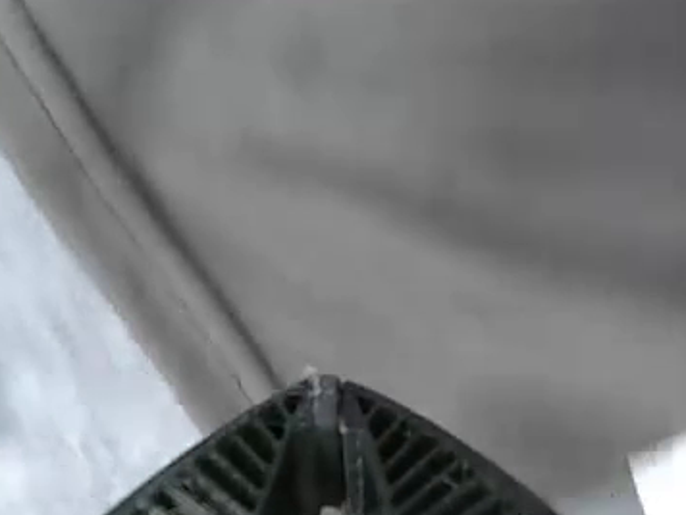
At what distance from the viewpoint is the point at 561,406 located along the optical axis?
0.20 meters

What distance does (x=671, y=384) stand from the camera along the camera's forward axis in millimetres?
195

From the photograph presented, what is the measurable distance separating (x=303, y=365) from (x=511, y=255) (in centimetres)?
5.5

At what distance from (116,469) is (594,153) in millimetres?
132

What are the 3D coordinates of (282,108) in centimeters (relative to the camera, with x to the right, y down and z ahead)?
(-1.3, -3.2, 19.2)

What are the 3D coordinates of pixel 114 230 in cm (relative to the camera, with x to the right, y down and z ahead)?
(-5.1, -0.6, 20.0)

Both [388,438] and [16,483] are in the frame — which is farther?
[16,483]

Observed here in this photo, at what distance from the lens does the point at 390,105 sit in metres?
0.19

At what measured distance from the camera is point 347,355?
0.674 ft

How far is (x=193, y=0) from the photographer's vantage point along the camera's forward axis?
186 mm

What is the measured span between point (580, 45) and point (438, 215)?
47mm

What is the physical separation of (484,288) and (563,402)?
32 mm

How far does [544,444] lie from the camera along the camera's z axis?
0.20 m

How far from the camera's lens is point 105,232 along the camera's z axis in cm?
20.0

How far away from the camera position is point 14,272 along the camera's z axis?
202mm

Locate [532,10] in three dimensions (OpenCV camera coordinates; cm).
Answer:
(3.9, -5.0, 17.7)

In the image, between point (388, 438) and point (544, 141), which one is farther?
point (544, 141)

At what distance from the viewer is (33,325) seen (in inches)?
8.06

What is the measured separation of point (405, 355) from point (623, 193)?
0.06 metres
